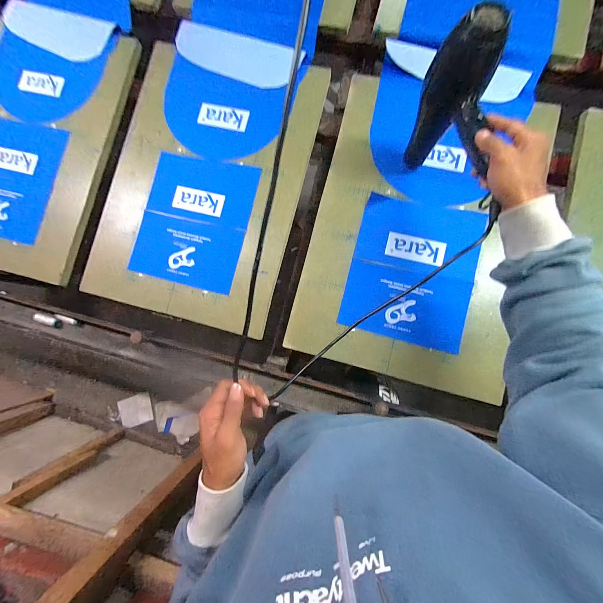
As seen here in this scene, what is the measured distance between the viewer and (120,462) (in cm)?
119.2

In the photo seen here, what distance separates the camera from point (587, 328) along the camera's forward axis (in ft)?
0.890

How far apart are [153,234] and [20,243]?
0.358m

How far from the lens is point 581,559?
143 millimetres

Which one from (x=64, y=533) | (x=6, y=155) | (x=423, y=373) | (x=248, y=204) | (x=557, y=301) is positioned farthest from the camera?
(x=64, y=533)

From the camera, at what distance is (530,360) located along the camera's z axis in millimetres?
305

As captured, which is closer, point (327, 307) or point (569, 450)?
point (569, 450)

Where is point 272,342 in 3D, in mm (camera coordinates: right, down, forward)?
(-74, 103, 654)

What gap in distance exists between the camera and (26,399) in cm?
133.9

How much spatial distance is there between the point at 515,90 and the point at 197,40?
73.7 cm

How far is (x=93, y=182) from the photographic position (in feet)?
2.056

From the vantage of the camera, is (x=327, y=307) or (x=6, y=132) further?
(x=6, y=132)

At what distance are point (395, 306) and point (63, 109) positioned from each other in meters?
0.979

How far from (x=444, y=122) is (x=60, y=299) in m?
0.880

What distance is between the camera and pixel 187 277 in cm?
59.7

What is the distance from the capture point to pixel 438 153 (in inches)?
21.95

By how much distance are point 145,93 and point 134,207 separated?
11.05 inches

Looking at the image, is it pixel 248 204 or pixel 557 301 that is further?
pixel 248 204

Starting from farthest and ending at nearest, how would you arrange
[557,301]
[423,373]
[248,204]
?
1. [248,204]
2. [423,373]
3. [557,301]

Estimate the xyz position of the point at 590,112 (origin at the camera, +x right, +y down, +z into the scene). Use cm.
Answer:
(56.6, -36.9, 50.8)

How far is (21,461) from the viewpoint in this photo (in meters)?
1.034

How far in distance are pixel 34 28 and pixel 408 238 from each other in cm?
111.5

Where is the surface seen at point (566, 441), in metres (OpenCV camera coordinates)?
(0.221, 0.116, 0.216)
